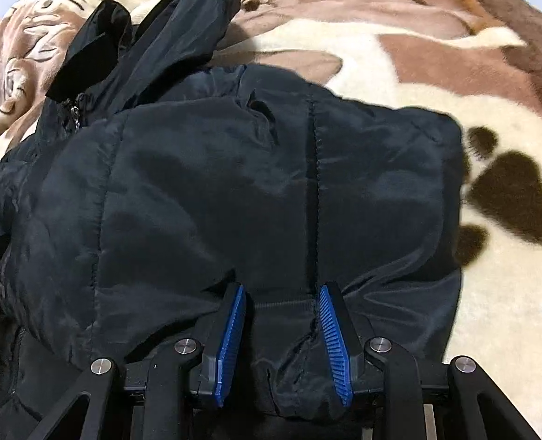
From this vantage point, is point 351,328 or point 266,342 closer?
point 351,328

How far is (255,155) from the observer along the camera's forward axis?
0.134 meters

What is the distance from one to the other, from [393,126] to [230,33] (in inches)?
11.61

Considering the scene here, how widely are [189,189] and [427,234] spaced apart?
10.7cm

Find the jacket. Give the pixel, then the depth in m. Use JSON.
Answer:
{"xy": [214, 187], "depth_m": 0.124}

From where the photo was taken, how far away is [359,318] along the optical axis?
0.280 feet

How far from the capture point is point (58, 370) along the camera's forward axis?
0.371ft

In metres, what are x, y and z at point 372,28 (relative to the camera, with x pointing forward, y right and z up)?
(0.266, 0.117, 0.226)

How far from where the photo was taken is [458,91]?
187mm

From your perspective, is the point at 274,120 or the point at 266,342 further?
the point at 274,120

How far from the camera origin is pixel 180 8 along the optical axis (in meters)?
0.199

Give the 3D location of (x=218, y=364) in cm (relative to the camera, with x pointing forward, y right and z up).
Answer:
(6.8, -1.4, -3.8)

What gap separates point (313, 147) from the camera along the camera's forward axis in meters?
0.135

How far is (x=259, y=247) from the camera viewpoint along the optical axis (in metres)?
0.121

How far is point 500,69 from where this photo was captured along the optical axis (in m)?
0.182

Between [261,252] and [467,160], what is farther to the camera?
[467,160]

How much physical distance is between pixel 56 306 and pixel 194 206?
9.6 centimetres

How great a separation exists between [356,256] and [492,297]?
0.291ft
